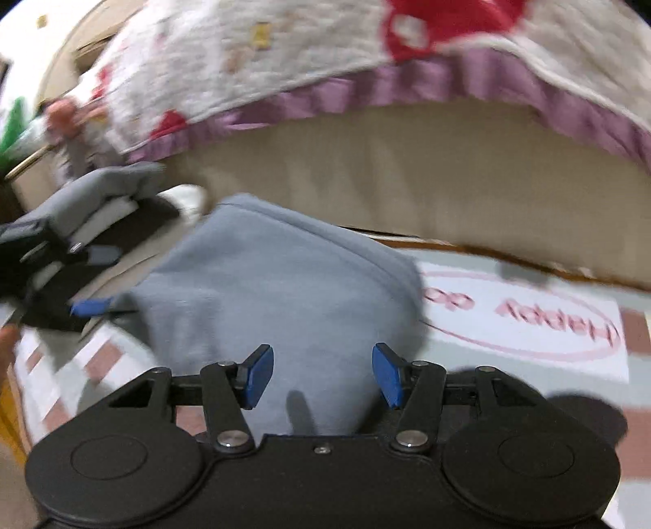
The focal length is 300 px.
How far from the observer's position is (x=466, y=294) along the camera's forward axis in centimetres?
29.7

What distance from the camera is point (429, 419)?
0.207 feet

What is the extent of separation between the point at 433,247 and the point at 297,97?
0.256m

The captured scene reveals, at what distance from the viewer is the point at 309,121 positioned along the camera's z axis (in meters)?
0.348

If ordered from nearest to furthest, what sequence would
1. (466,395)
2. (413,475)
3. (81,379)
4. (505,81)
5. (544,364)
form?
(413,475) < (466,395) < (505,81) < (544,364) < (81,379)

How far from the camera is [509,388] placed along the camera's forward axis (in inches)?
2.92

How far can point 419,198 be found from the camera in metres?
0.345

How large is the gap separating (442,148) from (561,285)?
207mm

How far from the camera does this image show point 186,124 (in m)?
0.442

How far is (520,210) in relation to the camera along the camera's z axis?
0.277 m

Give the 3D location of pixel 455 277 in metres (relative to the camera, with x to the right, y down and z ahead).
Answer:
(0.145, -0.005, 0.318)

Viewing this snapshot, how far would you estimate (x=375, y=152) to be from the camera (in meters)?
0.335

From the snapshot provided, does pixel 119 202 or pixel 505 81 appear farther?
pixel 119 202

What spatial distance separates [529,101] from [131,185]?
532mm

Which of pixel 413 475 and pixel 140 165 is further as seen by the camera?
pixel 140 165

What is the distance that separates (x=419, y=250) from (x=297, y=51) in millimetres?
289

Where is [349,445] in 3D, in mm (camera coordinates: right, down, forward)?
(5, 34, 56)
